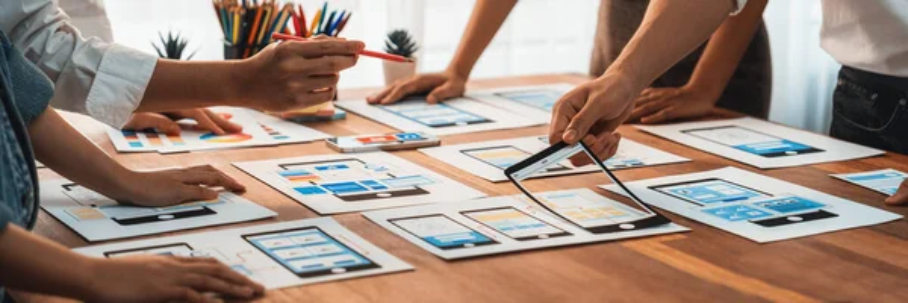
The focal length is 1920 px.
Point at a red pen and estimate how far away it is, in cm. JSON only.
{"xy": [362, 52], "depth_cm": 218.6}
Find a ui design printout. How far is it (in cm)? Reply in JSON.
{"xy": [273, 252], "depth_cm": 186.9}
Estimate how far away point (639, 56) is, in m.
2.24
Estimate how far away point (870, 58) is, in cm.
244.0
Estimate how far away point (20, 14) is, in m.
2.15
